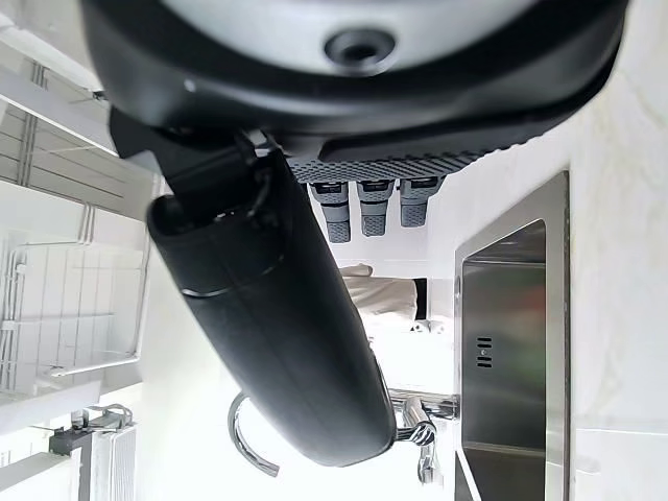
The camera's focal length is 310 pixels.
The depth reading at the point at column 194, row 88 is 2 inches.
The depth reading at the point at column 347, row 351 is 3 inches.
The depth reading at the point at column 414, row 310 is 41 inches.
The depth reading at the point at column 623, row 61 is 4 inches.
